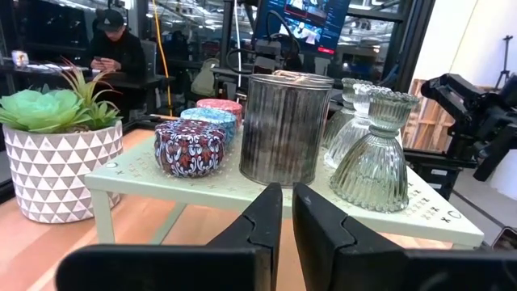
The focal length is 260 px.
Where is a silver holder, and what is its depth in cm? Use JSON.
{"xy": [284, 128], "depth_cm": 20.9}
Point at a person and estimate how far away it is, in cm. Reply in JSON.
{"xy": [117, 48], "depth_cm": 244.3}
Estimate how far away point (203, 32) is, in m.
3.095
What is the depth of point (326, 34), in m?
1.421
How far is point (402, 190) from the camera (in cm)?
21.1
